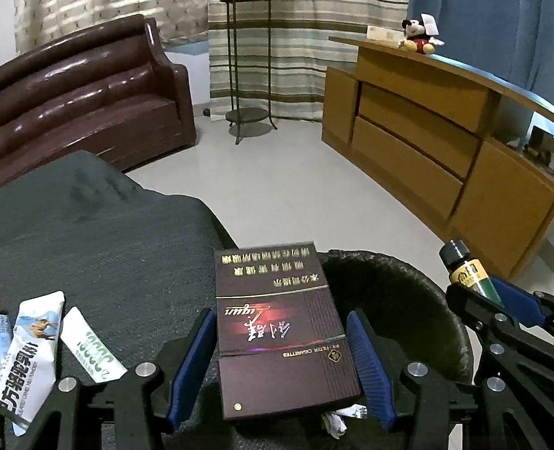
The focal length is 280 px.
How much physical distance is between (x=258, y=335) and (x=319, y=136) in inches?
70.35

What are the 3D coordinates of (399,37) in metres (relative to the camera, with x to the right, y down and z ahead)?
(0.547, -0.874, 0.985)

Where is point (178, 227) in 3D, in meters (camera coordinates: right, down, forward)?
(-0.072, 0.001, 0.199)

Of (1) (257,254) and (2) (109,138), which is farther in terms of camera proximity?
(2) (109,138)

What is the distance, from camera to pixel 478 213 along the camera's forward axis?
2.586 ft

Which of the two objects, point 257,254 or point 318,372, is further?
point 257,254

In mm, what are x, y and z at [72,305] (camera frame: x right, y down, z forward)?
(-137, 50, 144)

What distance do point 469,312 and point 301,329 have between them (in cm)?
8.7

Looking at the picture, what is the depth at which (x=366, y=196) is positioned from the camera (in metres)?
1.247

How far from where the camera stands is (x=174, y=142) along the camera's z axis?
5.147 feet

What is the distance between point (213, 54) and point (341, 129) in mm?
1148

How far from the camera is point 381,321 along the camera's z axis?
31.2 centimetres

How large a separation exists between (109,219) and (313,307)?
0.191 m

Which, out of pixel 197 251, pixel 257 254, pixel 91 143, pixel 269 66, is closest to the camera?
pixel 257 254

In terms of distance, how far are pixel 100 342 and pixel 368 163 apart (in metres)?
1.379

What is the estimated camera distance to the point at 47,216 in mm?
262

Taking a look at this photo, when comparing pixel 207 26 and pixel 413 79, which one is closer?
pixel 413 79

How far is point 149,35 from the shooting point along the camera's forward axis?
4.916ft

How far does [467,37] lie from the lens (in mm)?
920

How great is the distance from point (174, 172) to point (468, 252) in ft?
4.906

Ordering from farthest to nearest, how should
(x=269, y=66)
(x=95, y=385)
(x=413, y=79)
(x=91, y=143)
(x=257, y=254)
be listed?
(x=269, y=66) > (x=91, y=143) > (x=413, y=79) > (x=257, y=254) > (x=95, y=385)

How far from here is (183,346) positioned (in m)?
0.085

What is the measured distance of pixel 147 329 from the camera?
5.29 inches
